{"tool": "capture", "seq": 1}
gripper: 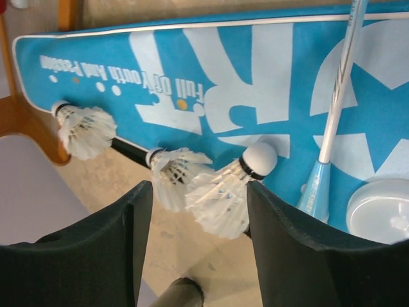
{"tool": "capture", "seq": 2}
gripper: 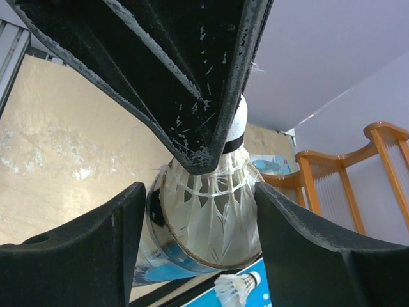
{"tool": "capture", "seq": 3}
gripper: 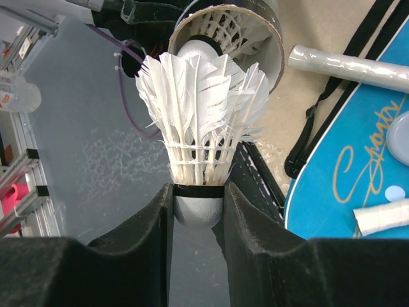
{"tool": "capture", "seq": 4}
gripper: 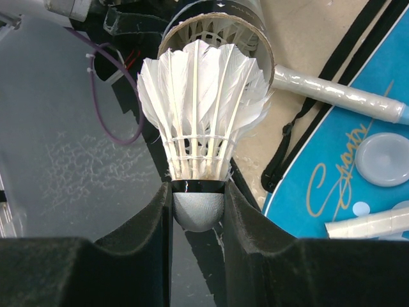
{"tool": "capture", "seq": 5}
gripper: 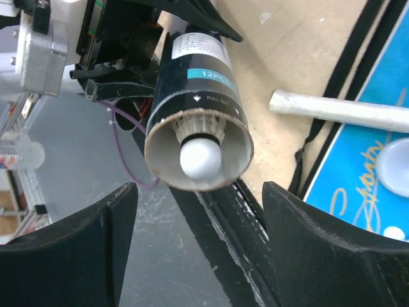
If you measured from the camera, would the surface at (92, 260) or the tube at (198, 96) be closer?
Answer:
The surface at (92, 260)
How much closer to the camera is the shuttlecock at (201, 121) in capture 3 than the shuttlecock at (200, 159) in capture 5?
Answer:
3.3 cm
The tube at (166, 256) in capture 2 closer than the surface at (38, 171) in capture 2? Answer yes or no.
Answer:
Yes
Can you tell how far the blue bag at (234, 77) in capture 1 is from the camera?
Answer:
20.8 cm
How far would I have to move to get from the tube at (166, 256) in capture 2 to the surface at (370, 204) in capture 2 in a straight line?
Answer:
58.4 cm
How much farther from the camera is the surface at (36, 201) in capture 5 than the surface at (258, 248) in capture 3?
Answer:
69.3 cm
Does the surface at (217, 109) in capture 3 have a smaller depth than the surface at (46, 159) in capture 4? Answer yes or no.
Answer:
Yes
